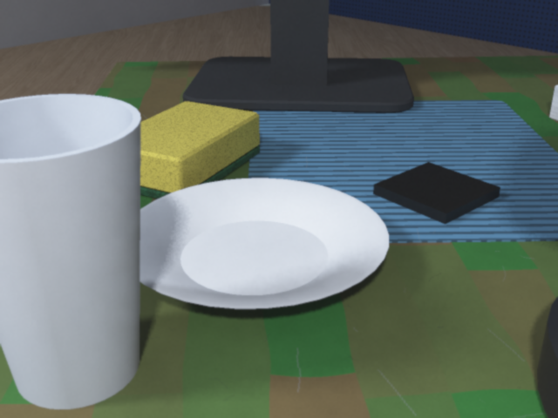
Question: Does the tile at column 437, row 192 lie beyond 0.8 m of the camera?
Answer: No.

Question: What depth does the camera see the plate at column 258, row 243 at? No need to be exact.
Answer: 0.39 m.

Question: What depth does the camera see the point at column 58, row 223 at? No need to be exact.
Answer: 0.23 m.

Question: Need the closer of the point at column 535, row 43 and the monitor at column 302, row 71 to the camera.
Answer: The monitor at column 302, row 71.

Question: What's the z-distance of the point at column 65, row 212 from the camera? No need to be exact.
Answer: 0.23 m.

